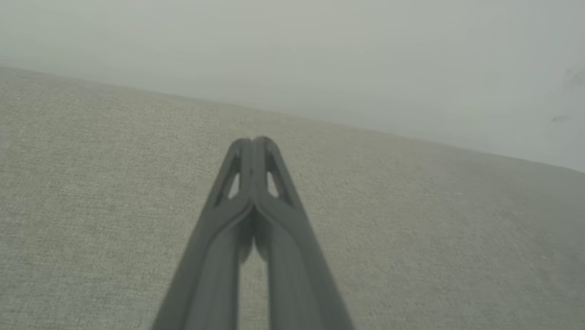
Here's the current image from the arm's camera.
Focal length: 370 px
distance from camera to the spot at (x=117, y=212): 25.3 cm
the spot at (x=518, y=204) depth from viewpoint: 43.5 cm
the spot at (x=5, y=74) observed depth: 37.9 cm
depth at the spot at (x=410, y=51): 65.6 cm
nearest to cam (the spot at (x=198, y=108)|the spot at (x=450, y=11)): the spot at (x=198, y=108)
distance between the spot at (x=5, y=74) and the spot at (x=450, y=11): 65.6 cm
